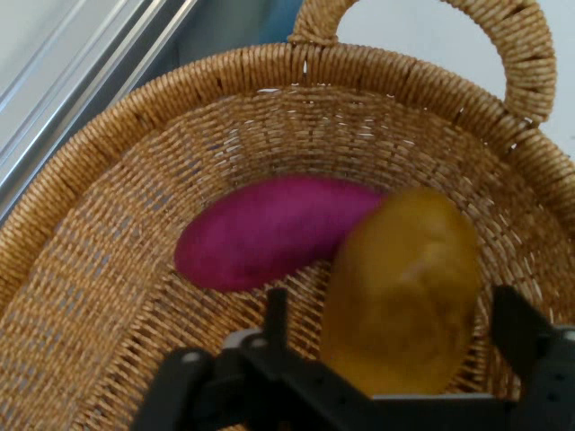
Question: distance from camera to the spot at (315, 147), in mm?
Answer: approximately 281 millimeters

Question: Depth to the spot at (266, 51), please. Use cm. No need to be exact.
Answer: approximately 25 centimeters

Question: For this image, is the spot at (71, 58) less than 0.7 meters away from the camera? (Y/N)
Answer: Y

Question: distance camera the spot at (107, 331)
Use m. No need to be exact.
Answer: approximately 0.28 meters

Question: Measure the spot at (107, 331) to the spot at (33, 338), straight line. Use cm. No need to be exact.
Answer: approximately 4 centimeters

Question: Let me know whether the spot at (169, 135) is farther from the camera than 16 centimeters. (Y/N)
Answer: Y

